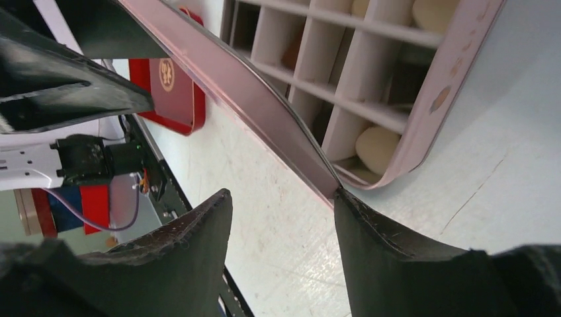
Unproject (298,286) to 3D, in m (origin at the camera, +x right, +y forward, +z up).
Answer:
(0.017, 0.315, -0.141)

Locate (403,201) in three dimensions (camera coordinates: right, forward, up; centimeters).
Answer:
(9.1, 21.3, -3.2)

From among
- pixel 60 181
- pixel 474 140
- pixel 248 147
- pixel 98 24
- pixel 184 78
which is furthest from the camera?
pixel 60 181

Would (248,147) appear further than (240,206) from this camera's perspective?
No

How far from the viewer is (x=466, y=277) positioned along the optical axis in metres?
0.04

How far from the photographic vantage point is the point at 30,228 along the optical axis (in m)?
0.80

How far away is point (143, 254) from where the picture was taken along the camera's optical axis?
2.58 inches

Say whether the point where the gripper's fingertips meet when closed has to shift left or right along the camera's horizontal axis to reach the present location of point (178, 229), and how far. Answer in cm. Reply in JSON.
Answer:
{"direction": "left", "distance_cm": 3.2}

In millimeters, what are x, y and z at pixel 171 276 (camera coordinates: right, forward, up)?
(-28, 70, -29)

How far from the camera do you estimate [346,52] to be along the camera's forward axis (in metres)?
0.21

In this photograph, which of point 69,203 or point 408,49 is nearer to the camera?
point 408,49

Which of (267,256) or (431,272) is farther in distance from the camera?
(267,256)

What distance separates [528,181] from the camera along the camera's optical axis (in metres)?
0.16

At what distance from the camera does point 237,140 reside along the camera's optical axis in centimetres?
35.0

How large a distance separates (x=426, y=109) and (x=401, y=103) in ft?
0.13

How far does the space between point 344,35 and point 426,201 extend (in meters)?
0.13

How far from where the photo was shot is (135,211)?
676 mm

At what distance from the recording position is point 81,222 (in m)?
0.87

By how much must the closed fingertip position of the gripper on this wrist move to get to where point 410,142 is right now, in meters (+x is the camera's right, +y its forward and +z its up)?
(0.069, 0.002, 0.027)

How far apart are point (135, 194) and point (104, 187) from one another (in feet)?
0.84

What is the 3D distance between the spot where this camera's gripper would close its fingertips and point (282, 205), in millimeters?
165

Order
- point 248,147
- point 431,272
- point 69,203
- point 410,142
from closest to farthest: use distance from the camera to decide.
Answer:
1. point 431,272
2. point 410,142
3. point 248,147
4. point 69,203

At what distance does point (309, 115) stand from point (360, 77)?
60 mm

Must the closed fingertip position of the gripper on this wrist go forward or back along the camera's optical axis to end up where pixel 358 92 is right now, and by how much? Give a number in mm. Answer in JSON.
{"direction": "forward", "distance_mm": 28}

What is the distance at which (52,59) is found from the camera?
0.504ft

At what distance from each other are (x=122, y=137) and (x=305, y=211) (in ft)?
1.66

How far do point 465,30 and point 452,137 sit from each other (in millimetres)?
71
